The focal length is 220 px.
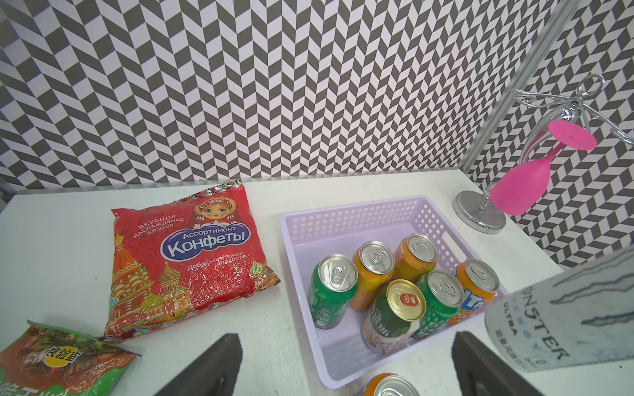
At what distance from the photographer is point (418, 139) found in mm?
703

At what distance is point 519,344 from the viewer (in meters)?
0.18

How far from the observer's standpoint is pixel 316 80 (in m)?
0.48

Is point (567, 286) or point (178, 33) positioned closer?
point (567, 286)

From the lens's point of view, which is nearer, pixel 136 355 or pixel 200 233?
pixel 136 355

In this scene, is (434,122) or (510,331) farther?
(434,122)

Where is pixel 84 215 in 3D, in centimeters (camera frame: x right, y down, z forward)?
(-46.3, 0.5, 41.0)

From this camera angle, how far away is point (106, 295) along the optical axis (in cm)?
32.9

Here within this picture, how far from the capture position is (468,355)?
82 mm

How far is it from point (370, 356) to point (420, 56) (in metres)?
0.60

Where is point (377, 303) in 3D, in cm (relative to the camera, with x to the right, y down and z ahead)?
(6.0, 12.0, 31.4)

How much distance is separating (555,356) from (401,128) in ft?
1.93

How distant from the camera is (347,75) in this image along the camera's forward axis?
497 millimetres

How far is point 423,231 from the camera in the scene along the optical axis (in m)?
0.54

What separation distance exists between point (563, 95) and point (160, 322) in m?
0.98

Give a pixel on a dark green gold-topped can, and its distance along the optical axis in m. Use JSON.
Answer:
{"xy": [395, 315], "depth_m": 0.288}

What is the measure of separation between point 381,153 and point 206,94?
47.2 centimetres

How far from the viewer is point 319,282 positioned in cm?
29.5
